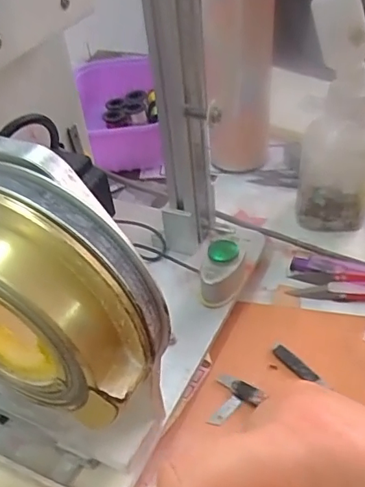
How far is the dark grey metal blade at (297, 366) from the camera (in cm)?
36.6
